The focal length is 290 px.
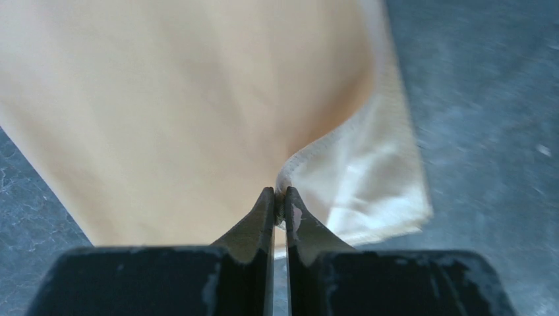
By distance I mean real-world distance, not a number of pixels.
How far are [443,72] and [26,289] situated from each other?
0.43m

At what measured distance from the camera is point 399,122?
0.483ft

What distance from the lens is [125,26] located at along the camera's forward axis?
0.512 ft

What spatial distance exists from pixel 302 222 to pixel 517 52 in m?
0.12

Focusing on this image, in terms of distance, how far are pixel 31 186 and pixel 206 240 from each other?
0.509ft

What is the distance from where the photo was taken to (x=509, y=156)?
143 mm

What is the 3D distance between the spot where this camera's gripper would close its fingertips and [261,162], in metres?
0.03

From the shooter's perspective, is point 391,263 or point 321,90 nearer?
point 391,263

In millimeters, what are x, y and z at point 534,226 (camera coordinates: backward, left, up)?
(-157, -139, -38)

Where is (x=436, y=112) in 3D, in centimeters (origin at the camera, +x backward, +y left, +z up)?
(-14.2, -7.6, 2.3)

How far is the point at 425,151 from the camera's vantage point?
15.1cm

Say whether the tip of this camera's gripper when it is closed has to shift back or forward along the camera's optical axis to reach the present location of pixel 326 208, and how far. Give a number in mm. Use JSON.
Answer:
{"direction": "forward", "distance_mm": 24}

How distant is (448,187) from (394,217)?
34 mm

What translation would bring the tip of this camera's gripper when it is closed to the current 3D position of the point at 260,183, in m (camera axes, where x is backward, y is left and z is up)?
(-0.033, 0.013, 0.003)

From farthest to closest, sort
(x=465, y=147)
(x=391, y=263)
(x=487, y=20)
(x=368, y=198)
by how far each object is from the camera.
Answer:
(x=368, y=198) > (x=465, y=147) > (x=487, y=20) > (x=391, y=263)

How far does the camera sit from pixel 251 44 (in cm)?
14.6

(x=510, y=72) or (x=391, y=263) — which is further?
(x=510, y=72)

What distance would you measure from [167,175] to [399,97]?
0.15 meters

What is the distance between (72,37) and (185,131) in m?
0.08

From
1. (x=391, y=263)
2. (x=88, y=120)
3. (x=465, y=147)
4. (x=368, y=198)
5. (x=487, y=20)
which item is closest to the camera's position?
(x=391, y=263)

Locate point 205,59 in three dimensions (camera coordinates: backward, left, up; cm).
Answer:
(-15.5, 4.3, 5.4)

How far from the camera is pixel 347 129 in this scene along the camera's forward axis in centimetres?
15.3

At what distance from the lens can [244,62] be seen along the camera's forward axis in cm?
15.1

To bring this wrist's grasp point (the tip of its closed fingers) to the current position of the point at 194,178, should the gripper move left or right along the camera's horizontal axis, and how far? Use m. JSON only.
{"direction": "left", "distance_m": 0.059}

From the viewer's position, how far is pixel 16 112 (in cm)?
20.0

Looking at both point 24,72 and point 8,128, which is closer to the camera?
point 24,72

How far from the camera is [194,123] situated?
0.570 feet
